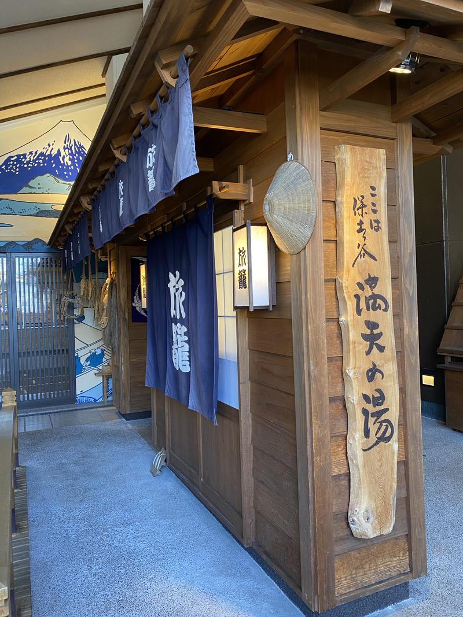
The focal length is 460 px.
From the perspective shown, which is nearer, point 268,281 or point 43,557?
point 268,281

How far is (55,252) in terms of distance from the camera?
911 centimetres

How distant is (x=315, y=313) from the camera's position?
2.57m

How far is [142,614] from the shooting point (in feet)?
9.11

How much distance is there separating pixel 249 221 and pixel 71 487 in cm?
358

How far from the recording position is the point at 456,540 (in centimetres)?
353

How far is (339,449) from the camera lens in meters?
2.64

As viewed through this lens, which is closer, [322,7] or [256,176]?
[322,7]

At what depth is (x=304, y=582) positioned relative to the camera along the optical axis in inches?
104

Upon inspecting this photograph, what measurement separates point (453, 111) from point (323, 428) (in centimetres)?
236

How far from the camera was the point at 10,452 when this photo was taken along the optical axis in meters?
2.78

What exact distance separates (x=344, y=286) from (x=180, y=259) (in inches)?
79.3

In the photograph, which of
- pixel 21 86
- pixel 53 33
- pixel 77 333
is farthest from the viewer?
pixel 77 333

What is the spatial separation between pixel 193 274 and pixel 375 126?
182 centimetres

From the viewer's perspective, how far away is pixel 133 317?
7820 millimetres

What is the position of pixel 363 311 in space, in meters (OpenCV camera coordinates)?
(0.75, 0.02, 2.61)

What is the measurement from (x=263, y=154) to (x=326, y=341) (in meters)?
1.35

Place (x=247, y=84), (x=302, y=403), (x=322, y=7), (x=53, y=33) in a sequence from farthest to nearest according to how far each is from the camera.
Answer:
(x=53, y=33) > (x=247, y=84) > (x=302, y=403) > (x=322, y=7)

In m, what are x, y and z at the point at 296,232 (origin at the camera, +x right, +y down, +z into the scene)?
(0.37, -0.44, 2.64)

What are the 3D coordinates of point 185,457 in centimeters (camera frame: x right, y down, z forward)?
(-49, 158, 483)

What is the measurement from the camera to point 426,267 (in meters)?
7.27

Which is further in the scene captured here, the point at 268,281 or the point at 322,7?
the point at 268,281

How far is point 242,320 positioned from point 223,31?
1905 mm
